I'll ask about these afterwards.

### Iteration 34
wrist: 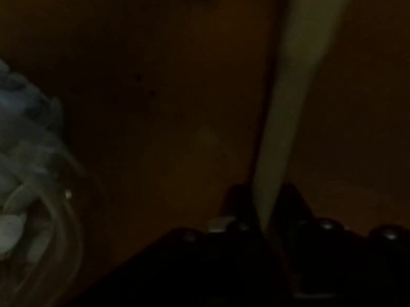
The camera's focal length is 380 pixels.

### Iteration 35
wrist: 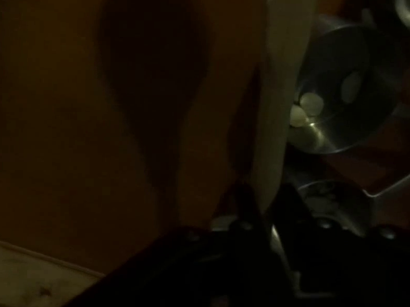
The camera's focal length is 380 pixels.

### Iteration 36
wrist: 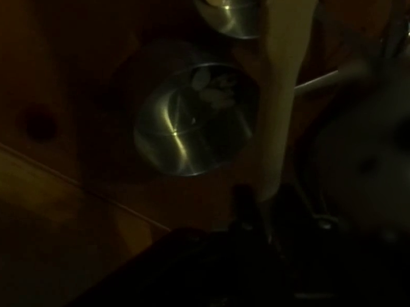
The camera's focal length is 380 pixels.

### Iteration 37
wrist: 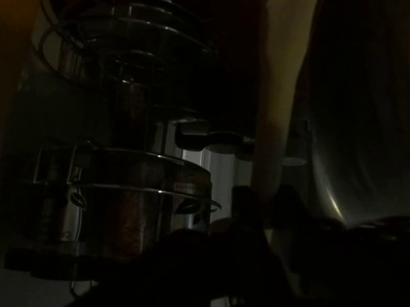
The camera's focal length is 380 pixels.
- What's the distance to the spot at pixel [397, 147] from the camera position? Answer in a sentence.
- That's 19.0 cm.
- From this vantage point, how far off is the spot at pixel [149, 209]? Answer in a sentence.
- The spot at pixel [149, 209] sits about 24.8 cm away.
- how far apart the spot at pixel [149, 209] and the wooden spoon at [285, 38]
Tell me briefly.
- Around 15.8 cm, point to point.
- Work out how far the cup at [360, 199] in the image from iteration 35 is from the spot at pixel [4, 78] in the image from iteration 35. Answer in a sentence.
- That's roughly 20.9 cm.
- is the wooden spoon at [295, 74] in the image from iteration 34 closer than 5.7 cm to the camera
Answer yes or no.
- no
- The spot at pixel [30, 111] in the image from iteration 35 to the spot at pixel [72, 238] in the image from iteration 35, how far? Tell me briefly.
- Just about 9.3 cm.
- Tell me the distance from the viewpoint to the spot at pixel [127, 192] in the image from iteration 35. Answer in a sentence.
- The camera is 24.3 cm from the spot at pixel [127, 192] in the image from iteration 35.
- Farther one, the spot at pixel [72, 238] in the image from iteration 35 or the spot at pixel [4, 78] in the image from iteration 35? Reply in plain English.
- The spot at pixel [72, 238] in the image from iteration 35, by depth.
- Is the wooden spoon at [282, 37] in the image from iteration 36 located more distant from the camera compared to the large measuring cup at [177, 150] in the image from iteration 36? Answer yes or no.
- no
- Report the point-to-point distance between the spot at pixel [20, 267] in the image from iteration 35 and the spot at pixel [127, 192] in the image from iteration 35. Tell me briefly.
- 8.8 cm
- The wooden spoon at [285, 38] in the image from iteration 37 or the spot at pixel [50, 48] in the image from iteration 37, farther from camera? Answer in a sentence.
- The spot at pixel [50, 48] in the image from iteration 37 is the more distant one.
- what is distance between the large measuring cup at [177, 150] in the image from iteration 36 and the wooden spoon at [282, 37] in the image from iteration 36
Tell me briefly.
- 14.2 cm
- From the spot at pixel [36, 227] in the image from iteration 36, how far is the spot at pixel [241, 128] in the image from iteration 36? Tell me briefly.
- Just about 16.0 cm.
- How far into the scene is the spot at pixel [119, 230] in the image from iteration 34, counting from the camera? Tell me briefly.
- Looks like 17.6 cm.
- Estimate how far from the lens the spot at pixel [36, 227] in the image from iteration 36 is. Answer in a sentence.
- It's 26.8 cm away.
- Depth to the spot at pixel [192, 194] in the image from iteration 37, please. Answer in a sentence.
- The spot at pixel [192, 194] in the image from iteration 37 sits about 26.6 cm away.
